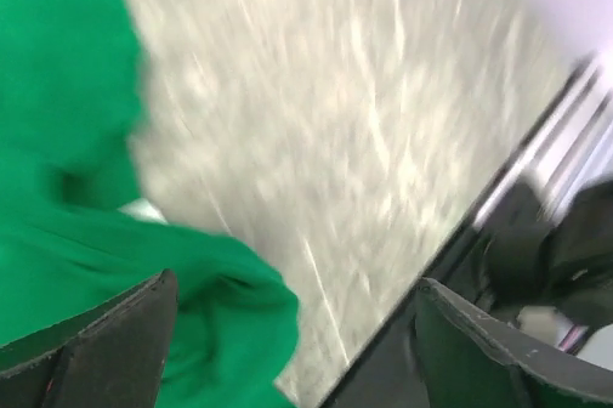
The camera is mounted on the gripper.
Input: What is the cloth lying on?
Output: The cloth is lying on a pale, streaky greyish-beige surface.
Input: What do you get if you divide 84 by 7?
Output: Dividing 84 by 7 gives 12.
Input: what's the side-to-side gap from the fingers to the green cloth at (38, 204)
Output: left 13.8 centimeters
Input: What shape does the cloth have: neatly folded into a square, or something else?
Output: Irregular and rumpled, with rounded folds
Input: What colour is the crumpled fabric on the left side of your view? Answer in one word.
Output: Green
